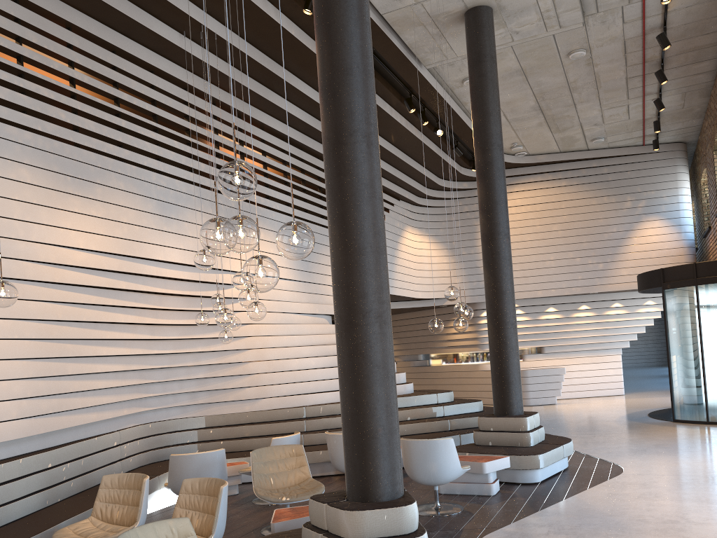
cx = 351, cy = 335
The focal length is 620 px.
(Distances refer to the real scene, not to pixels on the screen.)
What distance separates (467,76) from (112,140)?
624 centimetres

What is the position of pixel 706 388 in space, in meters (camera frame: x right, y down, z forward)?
(6.07, 0.90, 10.56)

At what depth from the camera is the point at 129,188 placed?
6.87 m

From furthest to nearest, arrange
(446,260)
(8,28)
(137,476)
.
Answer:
(446,260)
(8,28)
(137,476)

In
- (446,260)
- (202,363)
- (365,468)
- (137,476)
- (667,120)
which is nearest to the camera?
(365,468)

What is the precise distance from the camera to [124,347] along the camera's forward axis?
7125 millimetres

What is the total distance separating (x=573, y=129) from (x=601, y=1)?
524cm

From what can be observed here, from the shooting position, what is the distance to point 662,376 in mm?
22404

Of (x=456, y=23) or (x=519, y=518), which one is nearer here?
(x=519, y=518)

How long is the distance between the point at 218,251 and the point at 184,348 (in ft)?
18.6

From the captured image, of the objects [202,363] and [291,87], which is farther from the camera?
[291,87]

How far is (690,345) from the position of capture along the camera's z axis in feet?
35.2

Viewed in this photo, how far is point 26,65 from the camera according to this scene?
8.24m

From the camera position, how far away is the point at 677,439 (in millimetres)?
9307

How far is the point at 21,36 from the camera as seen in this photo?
19.3 feet

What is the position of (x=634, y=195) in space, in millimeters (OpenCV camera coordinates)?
(6875, -3412, 14976)

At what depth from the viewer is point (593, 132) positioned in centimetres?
1366

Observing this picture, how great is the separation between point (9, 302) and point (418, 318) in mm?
14844

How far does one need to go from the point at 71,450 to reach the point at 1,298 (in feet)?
10.3

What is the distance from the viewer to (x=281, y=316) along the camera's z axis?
9.54 m

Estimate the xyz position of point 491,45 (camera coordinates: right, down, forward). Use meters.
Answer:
(1.81, -3.75, 7.99)

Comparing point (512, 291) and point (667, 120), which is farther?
point (667, 120)

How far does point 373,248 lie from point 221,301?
146 inches
